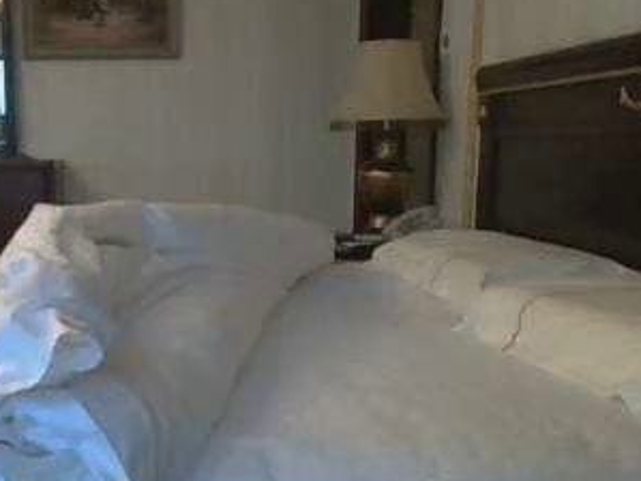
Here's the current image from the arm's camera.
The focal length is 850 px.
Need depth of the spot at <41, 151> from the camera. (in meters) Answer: 4.21 meters
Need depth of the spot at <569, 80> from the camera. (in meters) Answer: 2.36 meters
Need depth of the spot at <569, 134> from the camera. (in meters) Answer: 2.38 meters
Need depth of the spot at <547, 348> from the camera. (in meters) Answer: 1.49 meters
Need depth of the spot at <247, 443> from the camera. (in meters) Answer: 1.05 meters
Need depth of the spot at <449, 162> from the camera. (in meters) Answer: 3.29 meters
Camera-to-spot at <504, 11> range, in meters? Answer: 2.86 meters
